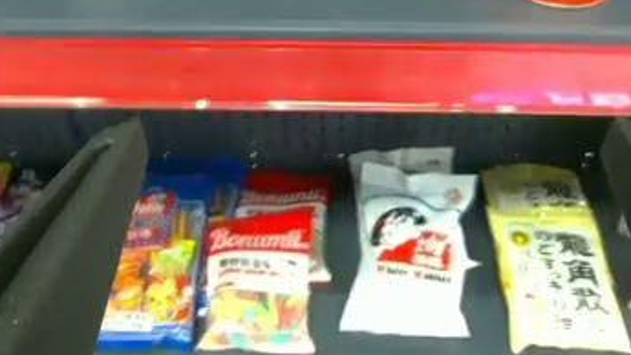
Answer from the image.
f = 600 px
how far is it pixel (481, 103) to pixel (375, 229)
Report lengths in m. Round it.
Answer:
approx. 0.38 m
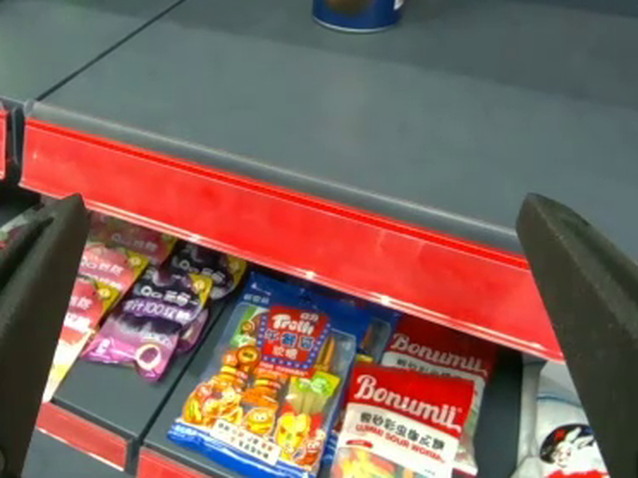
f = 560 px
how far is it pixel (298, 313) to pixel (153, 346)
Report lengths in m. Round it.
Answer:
approx. 0.18 m
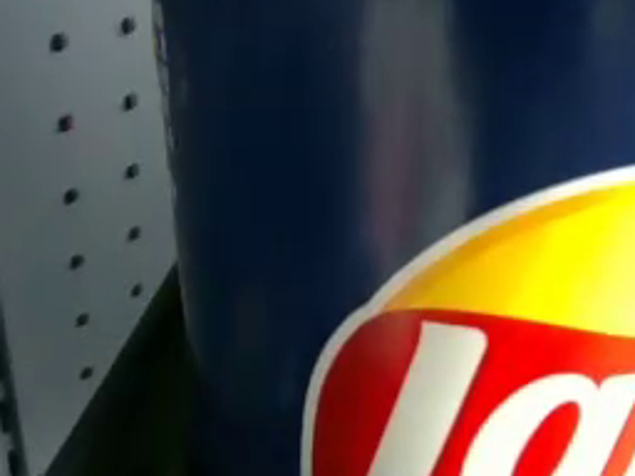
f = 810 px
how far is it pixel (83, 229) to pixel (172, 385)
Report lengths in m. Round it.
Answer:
approx. 0.20 m
